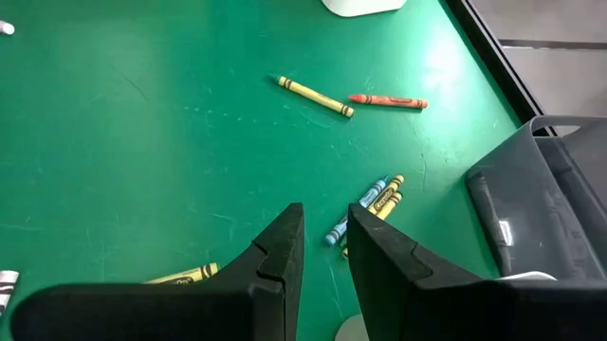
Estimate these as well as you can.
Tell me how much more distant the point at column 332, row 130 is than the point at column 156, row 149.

53 mm

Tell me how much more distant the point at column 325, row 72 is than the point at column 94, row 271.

127 mm

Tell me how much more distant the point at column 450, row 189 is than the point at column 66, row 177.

86 mm

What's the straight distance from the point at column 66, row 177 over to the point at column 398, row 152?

275 mm

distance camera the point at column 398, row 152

302 mm

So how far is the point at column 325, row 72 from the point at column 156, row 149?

182 mm

